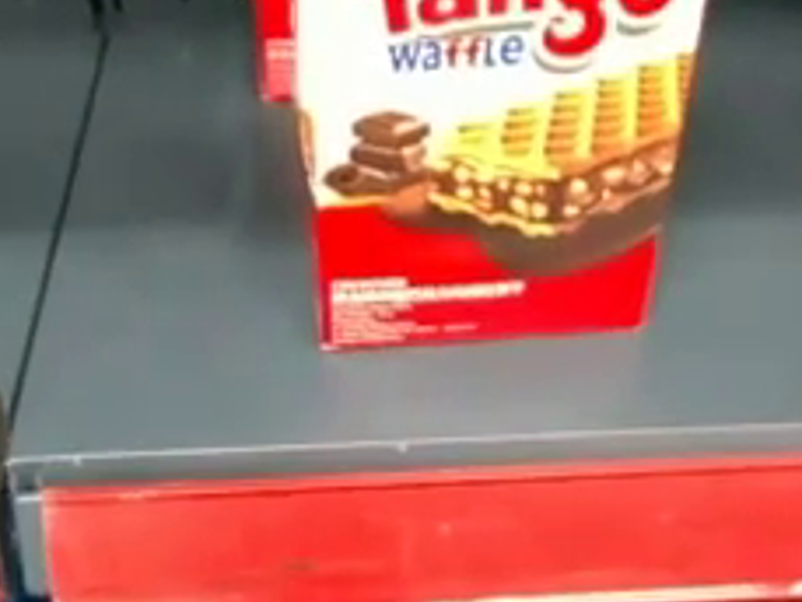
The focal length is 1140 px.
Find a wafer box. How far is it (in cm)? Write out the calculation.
Location: (506, 64)
Edge pixels: (292, 85), (691, 85)
Apparent size = 691 - 292 = 399 px
True size ≈ 10.0 cm
Distance from the camera = focal length * true size / apparent size = 1140 * 10.0 / 399 = 28.6 cm
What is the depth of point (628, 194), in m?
0.30
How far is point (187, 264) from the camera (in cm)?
36.1
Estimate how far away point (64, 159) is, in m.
0.41
